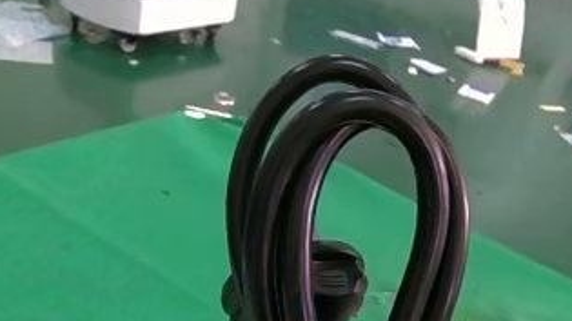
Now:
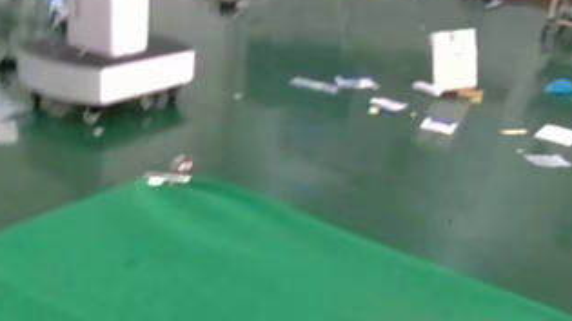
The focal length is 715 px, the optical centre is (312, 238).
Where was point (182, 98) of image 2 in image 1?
[220, 38]
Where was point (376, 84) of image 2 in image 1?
[417, 45]
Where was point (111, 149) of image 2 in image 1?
[145, 81]
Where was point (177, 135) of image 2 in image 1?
[211, 74]
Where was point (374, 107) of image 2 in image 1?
[413, 68]
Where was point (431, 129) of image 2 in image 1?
[468, 96]
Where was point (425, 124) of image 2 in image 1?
[463, 90]
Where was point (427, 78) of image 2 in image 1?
[470, 44]
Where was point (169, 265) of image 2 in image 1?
[205, 200]
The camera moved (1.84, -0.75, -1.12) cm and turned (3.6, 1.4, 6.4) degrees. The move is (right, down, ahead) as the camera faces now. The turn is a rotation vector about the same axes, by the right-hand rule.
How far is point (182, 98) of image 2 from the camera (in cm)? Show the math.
Same point in image 1: (220, 38)
Lens distortion: small
Without the rotation = (220, 38) rotated by (-3.6, -1.4, -6.4) degrees = (185, 97)
Disparity in x = 185 - 182 = 3 px, too small to triangulate
Depth by eye ≈ 351.2 cm
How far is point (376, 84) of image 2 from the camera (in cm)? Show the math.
Same point in image 1: (417, 45)
Lens distortion: small
Without the rotation = (417, 45) rotated by (-3.6, -1.4, -6.4) degrees = (379, 84)
Disparity in x = 379 - 376 = 3 px, too small to triangulate
Depth by eye ≈ 413.0 cm
